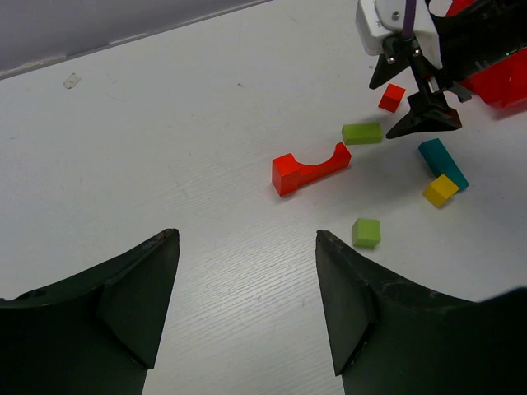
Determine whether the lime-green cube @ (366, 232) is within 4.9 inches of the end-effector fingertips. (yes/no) No.
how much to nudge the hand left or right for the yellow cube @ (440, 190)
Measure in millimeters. Right 223 millimeters.
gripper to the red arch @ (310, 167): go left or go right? Right.
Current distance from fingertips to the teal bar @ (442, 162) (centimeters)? Around 36.1 centimeters.
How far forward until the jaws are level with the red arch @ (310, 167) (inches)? Around 7.9 inches.
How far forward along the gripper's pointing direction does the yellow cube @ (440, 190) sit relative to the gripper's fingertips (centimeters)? Around 17.1 centimeters.
